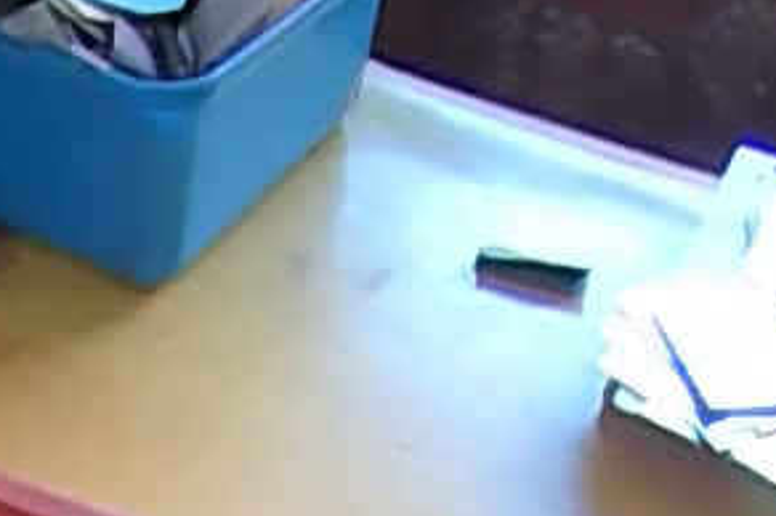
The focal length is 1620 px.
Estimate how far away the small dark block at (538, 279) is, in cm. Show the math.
Edge pixels: (472, 267), (585, 290)
Real size: about 7.2 cm
Apparent size = sqrt((585 - 472)^2 + (290 - 267)^2) = 115 px
Distance = focal length * real size / apparent size = 1620 * 7.2 / 115 = 101.4 cm
